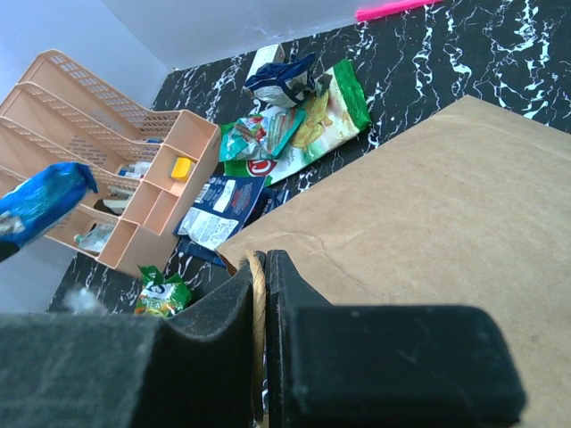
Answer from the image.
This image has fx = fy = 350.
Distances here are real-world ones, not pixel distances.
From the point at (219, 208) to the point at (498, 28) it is 513 millimeters.
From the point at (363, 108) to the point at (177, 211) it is 369 millimeters.
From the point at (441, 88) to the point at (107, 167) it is 727 millimeters.
